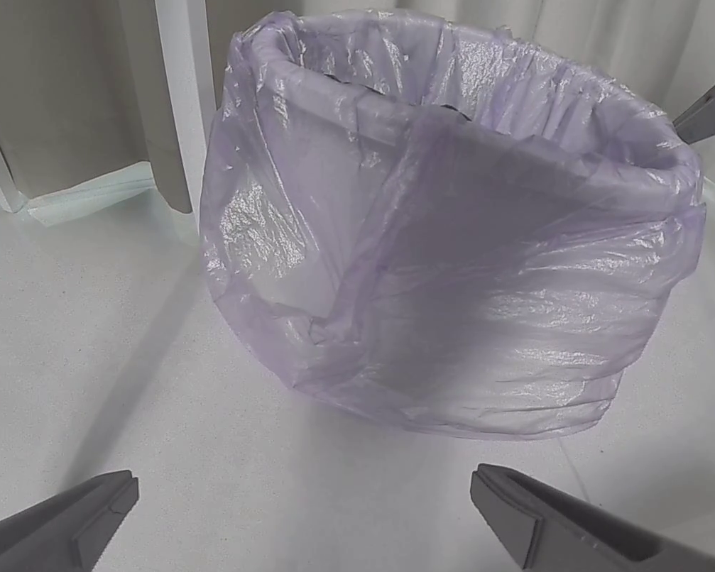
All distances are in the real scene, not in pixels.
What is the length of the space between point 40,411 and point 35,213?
1.090 feet

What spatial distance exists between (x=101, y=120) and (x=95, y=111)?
15mm

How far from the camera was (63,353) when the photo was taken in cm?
27.4

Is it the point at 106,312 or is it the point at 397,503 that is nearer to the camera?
the point at 397,503

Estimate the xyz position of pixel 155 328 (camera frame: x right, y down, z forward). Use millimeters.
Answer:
(-188, 40, 311)

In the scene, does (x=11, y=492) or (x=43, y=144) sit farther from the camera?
(x=43, y=144)

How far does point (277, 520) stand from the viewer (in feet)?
0.73

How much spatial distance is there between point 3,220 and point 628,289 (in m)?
0.68

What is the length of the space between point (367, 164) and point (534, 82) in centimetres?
21.7

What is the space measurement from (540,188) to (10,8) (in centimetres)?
50.4

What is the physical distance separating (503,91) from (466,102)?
0.03 meters

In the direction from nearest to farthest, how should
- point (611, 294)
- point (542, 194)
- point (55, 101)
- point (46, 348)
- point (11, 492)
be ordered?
point (542, 194)
point (611, 294)
point (11, 492)
point (46, 348)
point (55, 101)

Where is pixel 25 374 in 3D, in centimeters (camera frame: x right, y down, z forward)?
(-30.4, 8.3, 25.1)

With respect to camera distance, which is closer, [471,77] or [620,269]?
[620,269]

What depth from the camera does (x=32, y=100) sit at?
30.3 cm

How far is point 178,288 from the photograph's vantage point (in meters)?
0.35

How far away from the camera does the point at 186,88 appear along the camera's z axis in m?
0.22

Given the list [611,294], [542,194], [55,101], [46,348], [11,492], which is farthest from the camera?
[55,101]

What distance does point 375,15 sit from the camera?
0.23m

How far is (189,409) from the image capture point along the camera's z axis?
0.27 m

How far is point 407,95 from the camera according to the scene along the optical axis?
0.868ft

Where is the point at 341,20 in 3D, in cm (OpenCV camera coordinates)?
(-0.5, -17.4, 21.1)

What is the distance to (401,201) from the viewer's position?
10.8 cm
